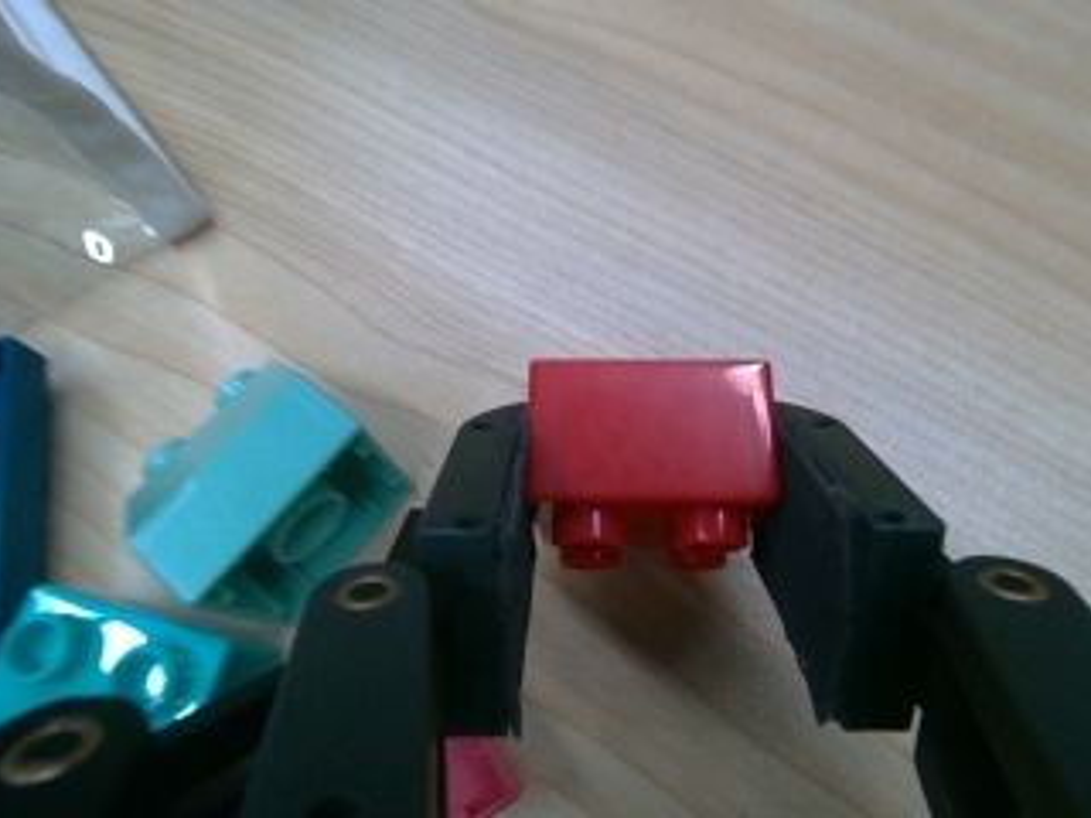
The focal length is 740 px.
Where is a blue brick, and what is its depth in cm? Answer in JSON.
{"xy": [267, 499], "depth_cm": 10.1}
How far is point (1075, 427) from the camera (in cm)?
13.0
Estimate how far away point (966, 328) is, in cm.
13.7
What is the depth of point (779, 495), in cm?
8.5
